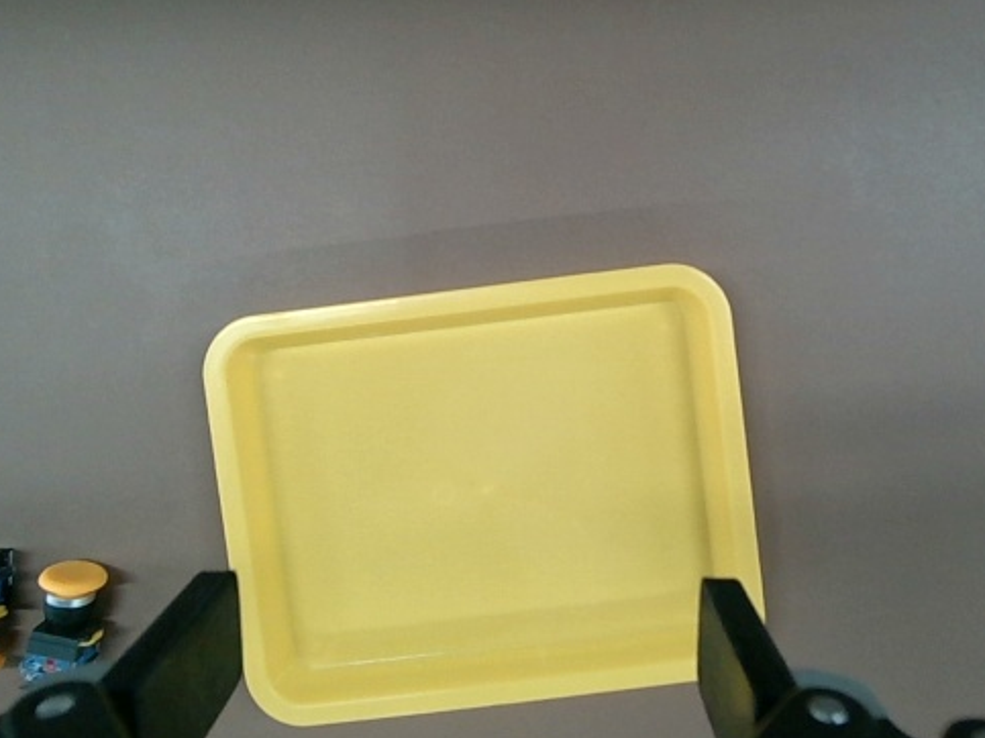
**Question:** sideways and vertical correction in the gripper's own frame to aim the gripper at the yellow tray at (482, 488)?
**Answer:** You'd move 18 mm left and 99 mm down.

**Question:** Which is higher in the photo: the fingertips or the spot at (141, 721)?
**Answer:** The fingertips are higher in the photo.

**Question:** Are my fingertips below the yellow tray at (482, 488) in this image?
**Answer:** Yes.

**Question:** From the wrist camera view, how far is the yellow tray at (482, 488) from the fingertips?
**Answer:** Looks like 362 mm.

